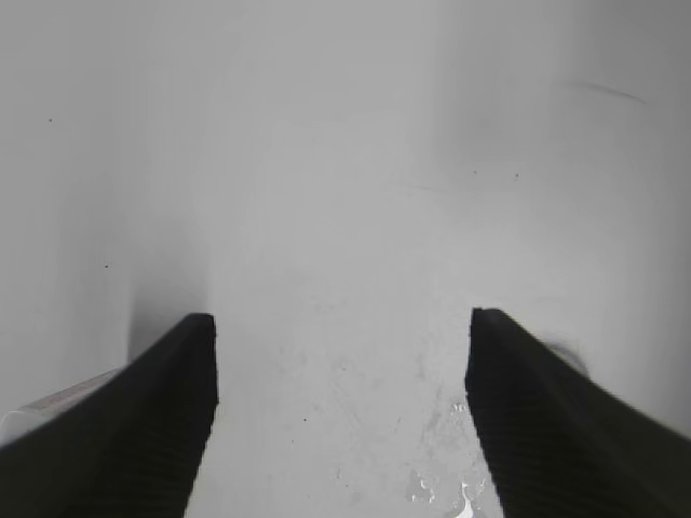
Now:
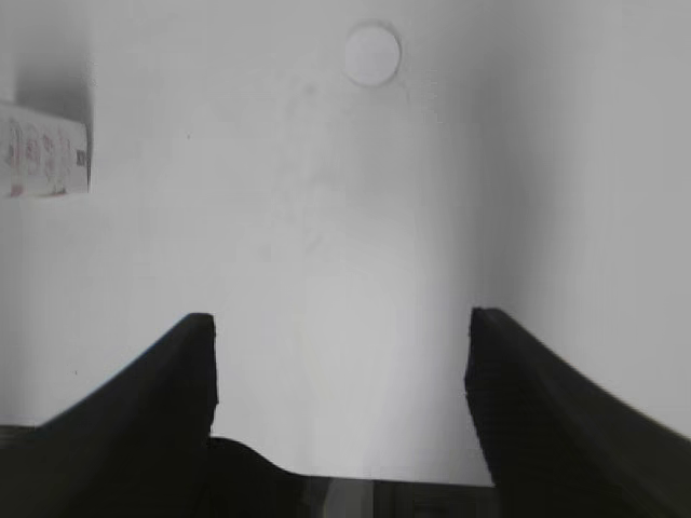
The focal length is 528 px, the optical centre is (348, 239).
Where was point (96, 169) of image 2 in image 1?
hidden
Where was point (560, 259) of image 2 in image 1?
out of view
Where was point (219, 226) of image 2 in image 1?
out of view
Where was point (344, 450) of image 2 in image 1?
out of view
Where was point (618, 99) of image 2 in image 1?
out of view
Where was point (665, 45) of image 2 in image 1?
out of view
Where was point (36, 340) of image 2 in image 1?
out of view
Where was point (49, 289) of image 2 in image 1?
out of view
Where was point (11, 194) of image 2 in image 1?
out of view
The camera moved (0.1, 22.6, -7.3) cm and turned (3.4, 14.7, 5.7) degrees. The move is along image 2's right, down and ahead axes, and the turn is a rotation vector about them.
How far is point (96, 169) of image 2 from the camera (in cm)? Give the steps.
Same point in image 1: hidden, so can't triangulate
Depth ≈ 38.8 cm
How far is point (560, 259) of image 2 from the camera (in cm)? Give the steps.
Same point in image 1: out of view, so can't triangulate
Depth ≈ 34.7 cm
